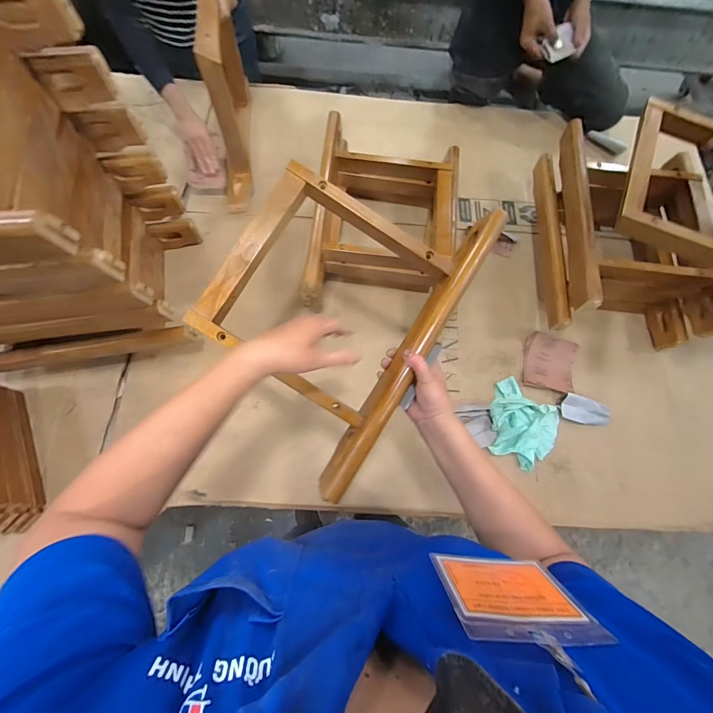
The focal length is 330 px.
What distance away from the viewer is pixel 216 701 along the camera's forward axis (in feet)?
0.58

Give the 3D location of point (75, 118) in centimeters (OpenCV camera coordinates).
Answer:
(-48.4, -40.9, 56.9)

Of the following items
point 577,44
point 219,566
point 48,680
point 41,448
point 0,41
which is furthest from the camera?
point 577,44

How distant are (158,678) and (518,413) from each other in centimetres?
75.2

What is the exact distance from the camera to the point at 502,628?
0.22 metres

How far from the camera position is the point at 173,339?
2.467ft

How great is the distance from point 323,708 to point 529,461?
0.70 m

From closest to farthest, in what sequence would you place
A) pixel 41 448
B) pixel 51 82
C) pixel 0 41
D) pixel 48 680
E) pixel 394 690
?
pixel 48 680 < pixel 394 690 < pixel 0 41 < pixel 51 82 < pixel 41 448

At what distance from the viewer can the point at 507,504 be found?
0.41 metres

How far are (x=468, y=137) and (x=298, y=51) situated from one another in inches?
69.43

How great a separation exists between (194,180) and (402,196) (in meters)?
0.58

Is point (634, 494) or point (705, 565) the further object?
point (705, 565)

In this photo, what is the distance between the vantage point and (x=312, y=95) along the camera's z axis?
1019 mm

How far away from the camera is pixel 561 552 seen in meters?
0.37

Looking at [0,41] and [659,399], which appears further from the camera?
[659,399]

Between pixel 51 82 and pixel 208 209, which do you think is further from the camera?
pixel 208 209

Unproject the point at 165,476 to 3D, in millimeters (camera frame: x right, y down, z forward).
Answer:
(-193, 122, 335)

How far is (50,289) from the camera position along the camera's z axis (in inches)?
20.13

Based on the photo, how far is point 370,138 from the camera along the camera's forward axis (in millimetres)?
1037

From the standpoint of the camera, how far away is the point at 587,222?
0.71 meters

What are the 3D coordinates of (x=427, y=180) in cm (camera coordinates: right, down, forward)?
(18.7, -46.6, 87.7)

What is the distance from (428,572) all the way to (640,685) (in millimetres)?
131

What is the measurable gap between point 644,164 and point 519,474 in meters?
0.67
